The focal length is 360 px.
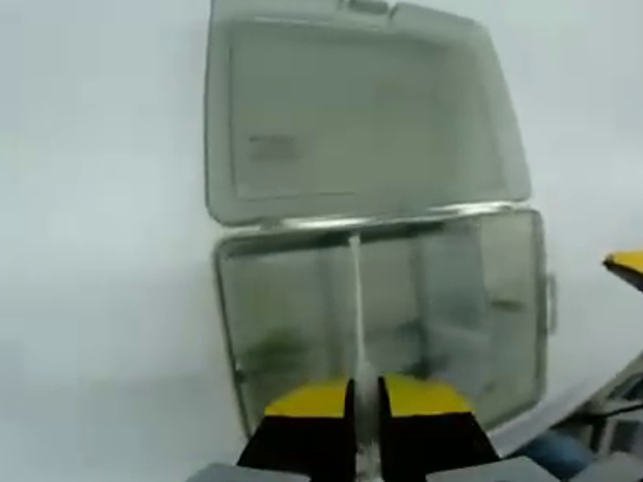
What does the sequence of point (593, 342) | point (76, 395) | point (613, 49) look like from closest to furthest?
point (76, 395) → point (593, 342) → point (613, 49)

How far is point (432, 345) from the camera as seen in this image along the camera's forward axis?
19.8 cm

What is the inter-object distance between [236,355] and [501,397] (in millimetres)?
151

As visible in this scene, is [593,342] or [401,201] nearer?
[401,201]

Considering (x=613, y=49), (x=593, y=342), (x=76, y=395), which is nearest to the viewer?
(x=76, y=395)

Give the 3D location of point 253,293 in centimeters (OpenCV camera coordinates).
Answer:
(-3.3, 2.6, 17.1)

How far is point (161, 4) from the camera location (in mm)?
155

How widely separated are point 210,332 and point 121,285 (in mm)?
50

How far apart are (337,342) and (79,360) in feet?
0.46

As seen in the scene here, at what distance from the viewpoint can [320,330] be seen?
0.18m

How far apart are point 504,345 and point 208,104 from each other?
8.26 inches

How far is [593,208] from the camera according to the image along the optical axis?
9.73 inches

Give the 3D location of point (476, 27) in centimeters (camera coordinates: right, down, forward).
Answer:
(9.3, -13.2, 17.6)

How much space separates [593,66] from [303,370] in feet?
1.30

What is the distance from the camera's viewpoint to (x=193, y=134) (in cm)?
16.3

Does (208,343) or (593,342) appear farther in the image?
(593,342)

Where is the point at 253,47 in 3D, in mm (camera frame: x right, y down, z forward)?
(-36, -95, 156)

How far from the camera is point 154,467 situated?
153 mm

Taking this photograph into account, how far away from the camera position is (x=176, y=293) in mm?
161

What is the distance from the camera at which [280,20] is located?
6.28 inches

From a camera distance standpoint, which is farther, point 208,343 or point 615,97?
point 615,97

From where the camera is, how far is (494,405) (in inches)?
6.85

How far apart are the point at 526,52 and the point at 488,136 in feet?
0.41
